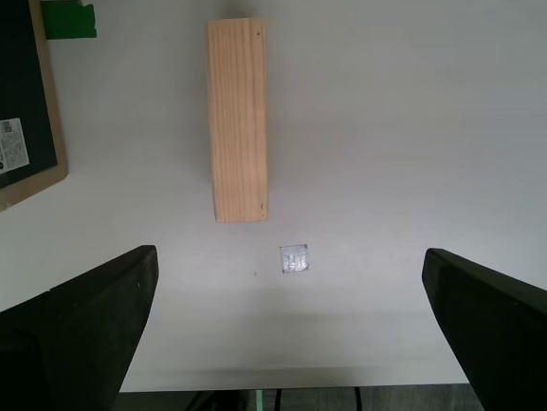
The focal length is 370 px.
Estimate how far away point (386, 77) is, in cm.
28.0
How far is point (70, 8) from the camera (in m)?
0.26
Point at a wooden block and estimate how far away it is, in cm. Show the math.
Position in the image: (237, 82)
Opposite edges: (236, 19), (238, 221)
Span in the image = √((238 − 236)² + (221 − 19)²) = 202 px
Real span ≈ 12.3 cm
Depth = focal length × real span ÷ span in the image = 370 × 12.3 ÷ 202 = 22.5 cm
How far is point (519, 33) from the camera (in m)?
0.27
